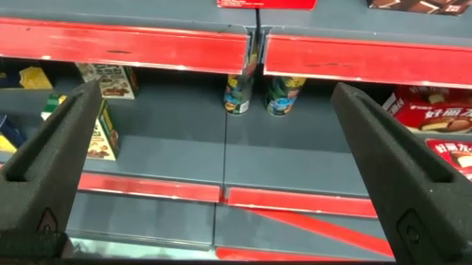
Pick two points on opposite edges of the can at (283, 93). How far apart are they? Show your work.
Physical size: about 6.6 cm
Edges: (269, 86), (295, 100)
Size in pixels = sqrt((295 - 269)^2 + (100 - 86)^2) = 30 px
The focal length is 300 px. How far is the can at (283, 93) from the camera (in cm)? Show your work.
Depth = focal length * physical size / size in pixels = 300 * 6.6 / 30 = 66.0 cm
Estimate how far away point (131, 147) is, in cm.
68.6
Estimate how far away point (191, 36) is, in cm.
29.7
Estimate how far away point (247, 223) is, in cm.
99.9
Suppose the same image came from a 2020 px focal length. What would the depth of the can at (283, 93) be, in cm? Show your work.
Depth = focal length * physical size / size in pixels = 2020 * 6.6 / 30 = 444.4 cm
